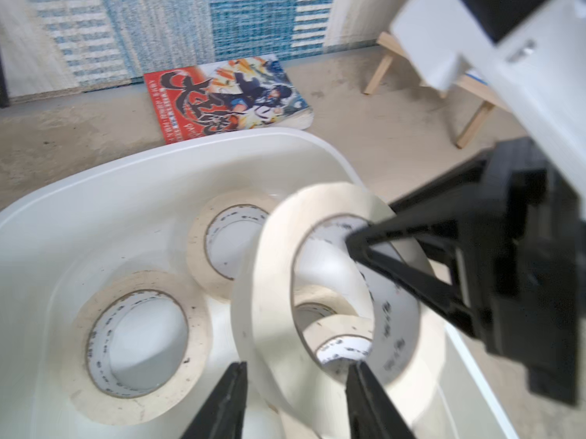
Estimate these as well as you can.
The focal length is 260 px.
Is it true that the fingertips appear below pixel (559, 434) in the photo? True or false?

False.

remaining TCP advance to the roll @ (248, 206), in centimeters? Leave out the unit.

20.1

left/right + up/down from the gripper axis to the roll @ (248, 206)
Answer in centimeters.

left 5.7 / down 2.2

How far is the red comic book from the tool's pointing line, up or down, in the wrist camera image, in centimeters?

up 7.5

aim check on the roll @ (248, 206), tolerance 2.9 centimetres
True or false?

False.

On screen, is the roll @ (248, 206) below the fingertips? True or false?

False.

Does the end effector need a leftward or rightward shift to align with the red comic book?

left

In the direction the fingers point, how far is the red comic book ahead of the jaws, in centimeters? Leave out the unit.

34.3

